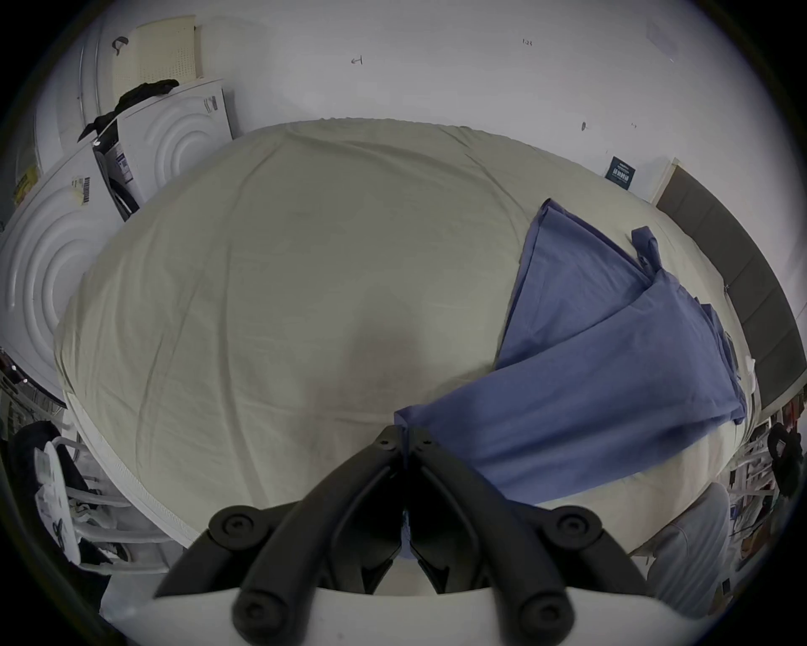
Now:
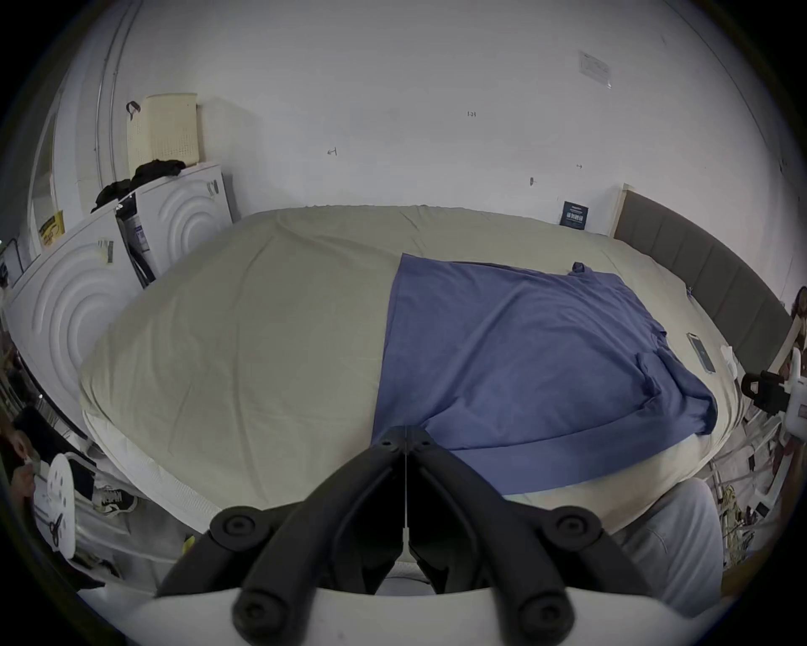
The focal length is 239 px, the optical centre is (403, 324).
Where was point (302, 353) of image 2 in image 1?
[333, 290]
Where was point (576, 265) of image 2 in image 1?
[645, 227]
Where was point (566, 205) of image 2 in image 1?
[614, 160]
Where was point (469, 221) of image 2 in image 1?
[520, 150]
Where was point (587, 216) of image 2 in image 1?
[632, 177]
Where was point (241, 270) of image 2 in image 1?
[240, 180]
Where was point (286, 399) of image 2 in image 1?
[312, 376]
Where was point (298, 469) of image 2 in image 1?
hidden
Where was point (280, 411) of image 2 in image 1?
[303, 400]
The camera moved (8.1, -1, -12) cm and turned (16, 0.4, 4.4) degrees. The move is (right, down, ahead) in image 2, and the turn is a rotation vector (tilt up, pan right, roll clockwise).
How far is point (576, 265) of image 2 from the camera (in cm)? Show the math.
Same point in image 1: (645, 227)
Lens distortion: too large to triangulate
Estimated depth ≈ 49.5 cm
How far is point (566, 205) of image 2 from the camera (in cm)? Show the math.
Same point in image 1: (614, 160)
Lens distortion: too large to triangulate
Estimated depth ≈ 99.1 cm
